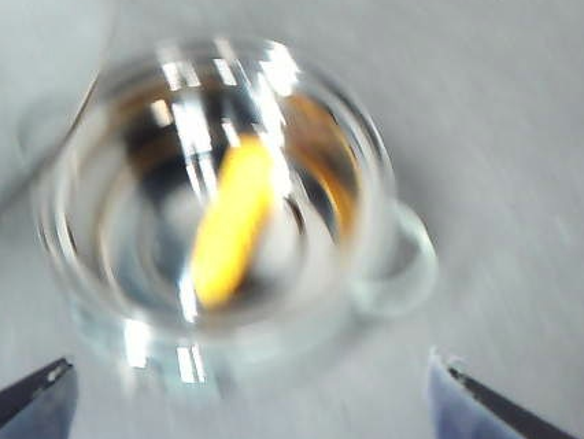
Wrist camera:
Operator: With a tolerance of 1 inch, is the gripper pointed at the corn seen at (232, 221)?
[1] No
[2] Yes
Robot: [1] No
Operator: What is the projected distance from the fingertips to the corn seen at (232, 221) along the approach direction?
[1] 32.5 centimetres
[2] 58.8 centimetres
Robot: [1] 32.5 centimetres
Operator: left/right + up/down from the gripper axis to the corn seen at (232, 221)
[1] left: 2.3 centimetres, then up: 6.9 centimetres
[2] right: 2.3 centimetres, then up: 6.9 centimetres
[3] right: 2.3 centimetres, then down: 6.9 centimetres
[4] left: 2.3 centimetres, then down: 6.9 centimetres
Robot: [4] left: 2.3 centimetres, then down: 6.9 centimetres
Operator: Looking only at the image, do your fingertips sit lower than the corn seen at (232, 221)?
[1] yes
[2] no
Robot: [1] yes
